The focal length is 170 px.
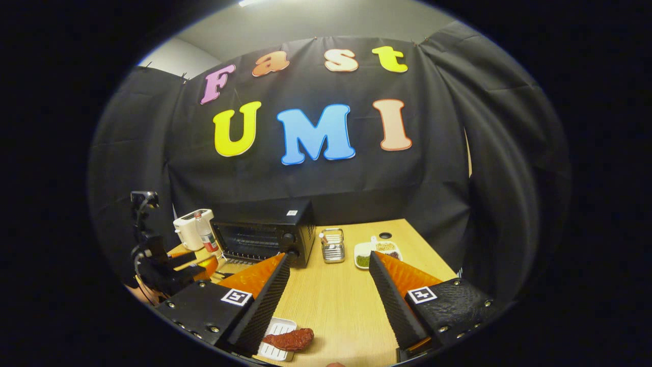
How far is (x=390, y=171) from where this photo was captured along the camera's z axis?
70.0 cm

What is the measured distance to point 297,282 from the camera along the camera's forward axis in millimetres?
382

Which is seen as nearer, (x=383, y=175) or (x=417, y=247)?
(x=417, y=247)

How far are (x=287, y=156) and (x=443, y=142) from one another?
2.517 feet

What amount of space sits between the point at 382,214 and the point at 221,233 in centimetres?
69.1

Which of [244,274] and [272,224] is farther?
[272,224]

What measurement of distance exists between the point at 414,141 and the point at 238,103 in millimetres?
943

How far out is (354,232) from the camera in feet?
2.176

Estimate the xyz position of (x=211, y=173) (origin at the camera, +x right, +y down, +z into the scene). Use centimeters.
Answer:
(-66.0, -9.3, 75.4)

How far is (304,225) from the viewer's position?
47.5cm

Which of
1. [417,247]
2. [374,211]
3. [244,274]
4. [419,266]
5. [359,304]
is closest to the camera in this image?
[244,274]

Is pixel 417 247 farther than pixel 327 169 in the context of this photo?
No

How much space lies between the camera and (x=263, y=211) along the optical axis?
52.0cm

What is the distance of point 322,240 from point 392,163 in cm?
48.9

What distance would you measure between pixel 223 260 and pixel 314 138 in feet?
2.275

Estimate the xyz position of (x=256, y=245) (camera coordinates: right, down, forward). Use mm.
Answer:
(-258, 242, 525)

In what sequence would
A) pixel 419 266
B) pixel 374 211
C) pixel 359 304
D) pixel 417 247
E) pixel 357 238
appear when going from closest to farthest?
pixel 359 304, pixel 419 266, pixel 417 247, pixel 357 238, pixel 374 211

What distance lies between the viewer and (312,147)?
71.1 cm

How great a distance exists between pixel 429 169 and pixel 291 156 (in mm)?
660

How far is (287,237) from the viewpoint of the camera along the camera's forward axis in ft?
1.325

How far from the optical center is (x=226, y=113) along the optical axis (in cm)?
69.2

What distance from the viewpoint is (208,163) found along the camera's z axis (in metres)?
0.741

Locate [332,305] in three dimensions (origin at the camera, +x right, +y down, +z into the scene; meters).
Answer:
(0.012, 0.310, 0.285)
